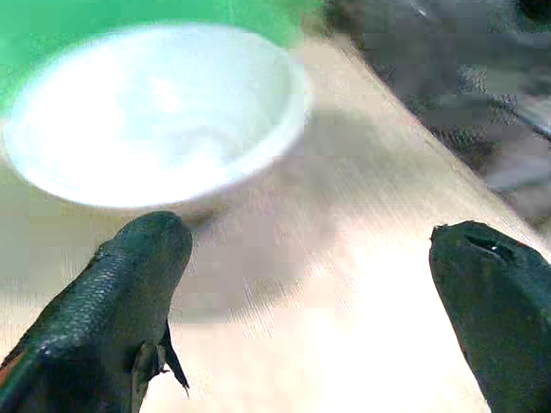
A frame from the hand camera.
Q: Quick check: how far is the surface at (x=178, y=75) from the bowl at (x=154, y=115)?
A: 32 mm
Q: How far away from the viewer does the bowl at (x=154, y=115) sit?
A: 270 mm
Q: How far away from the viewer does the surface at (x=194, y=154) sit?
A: 259 mm
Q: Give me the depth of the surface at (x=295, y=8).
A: 328 mm
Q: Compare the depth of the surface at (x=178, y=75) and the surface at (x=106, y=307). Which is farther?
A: The surface at (x=178, y=75)
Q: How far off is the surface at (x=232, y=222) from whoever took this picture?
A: 229 mm
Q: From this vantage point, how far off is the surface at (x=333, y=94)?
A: 301 mm
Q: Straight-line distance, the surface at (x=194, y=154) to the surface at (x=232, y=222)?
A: 60 mm
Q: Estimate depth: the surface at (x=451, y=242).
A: 88 mm
